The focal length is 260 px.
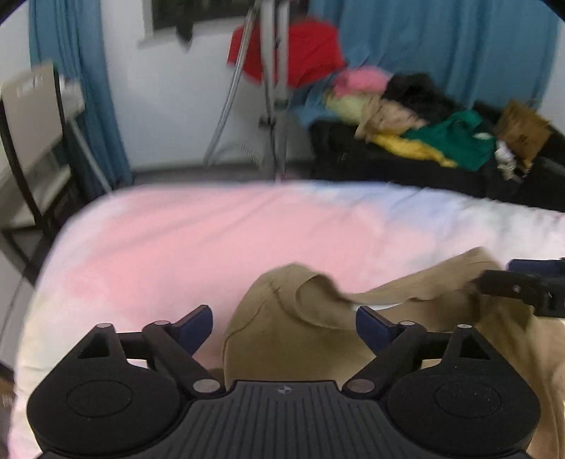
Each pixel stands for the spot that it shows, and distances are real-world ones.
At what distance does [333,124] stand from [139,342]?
0.956m

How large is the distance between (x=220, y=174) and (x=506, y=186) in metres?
1.380

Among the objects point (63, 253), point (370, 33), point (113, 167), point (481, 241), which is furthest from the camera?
point (113, 167)

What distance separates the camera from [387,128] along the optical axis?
2.553 feet

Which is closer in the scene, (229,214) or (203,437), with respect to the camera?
(203,437)

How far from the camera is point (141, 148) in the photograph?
4.266 ft

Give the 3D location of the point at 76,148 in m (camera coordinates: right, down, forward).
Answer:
(-1.052, -0.481, 0.939)

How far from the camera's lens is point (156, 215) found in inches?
9.04

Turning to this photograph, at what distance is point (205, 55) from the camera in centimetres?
96.9

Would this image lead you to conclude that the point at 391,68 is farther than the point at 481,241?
Yes

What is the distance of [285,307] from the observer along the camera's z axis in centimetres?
15.8

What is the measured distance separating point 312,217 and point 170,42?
1305 mm

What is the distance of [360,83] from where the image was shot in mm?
828

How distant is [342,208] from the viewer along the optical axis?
253 millimetres

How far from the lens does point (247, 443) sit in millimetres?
42

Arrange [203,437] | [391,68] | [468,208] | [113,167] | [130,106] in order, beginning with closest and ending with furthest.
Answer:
1. [203,437]
2. [468,208]
3. [391,68]
4. [130,106]
5. [113,167]

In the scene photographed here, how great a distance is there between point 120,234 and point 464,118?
44.78 inches

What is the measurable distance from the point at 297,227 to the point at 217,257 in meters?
0.075

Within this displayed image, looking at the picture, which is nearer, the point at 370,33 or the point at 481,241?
the point at 481,241

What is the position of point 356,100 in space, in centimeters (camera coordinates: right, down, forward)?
(26.4, -54.0, 85.0)

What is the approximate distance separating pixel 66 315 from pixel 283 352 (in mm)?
184

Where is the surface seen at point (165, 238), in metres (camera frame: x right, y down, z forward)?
(-0.105, -0.005, 0.213)

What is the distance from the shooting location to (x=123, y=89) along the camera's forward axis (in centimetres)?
104.0
